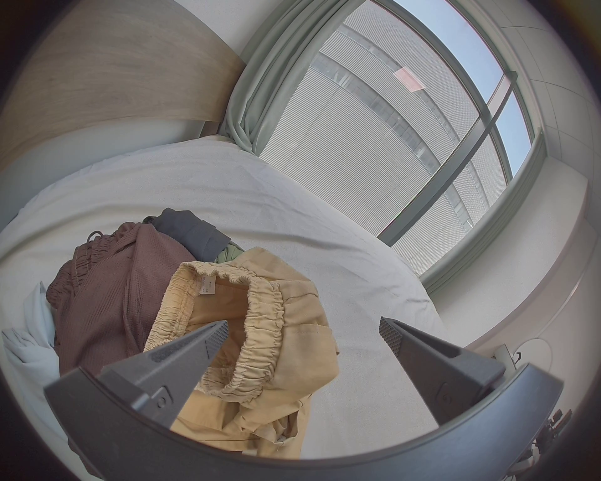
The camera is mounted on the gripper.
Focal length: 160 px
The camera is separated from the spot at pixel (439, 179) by 1061 millimeters.
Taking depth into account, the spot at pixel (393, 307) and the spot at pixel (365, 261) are 246 millimeters apart.
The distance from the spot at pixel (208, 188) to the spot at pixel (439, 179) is 1633 millimeters.
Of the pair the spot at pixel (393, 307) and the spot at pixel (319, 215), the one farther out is the spot at pixel (319, 215).
